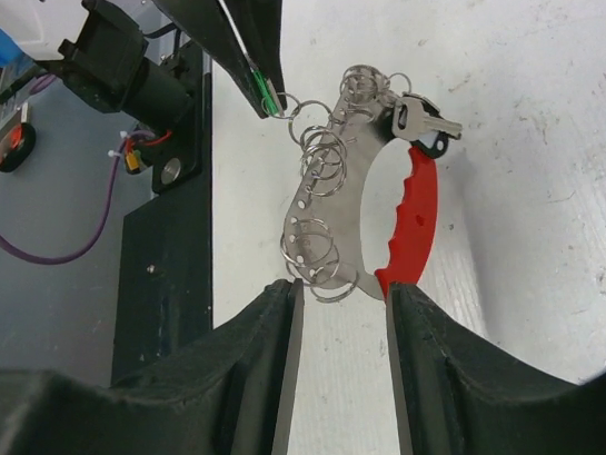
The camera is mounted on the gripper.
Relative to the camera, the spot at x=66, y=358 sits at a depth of 21.4 in.
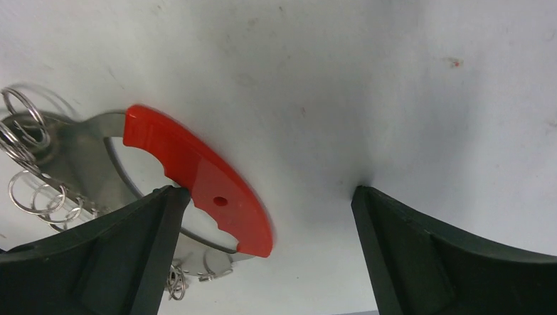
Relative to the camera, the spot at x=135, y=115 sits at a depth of 4.5 in.
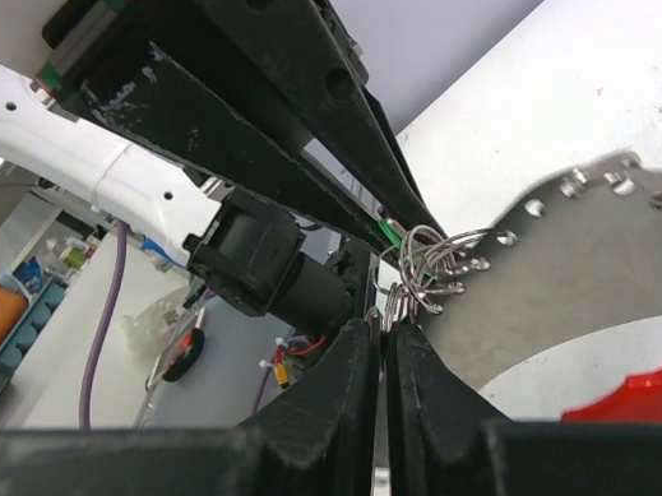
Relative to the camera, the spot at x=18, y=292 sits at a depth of 101.3 in.
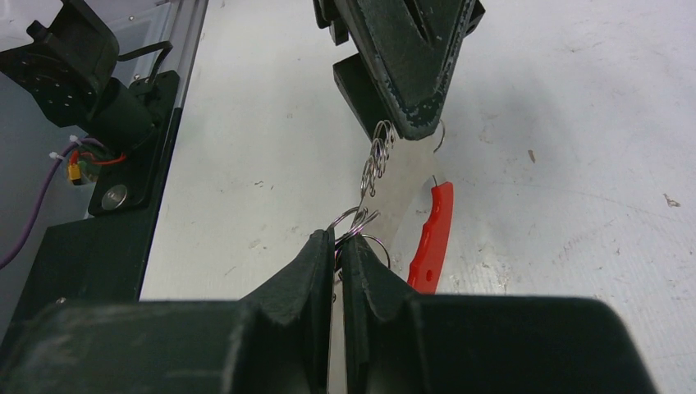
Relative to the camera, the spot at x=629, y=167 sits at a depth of 10.2 in.
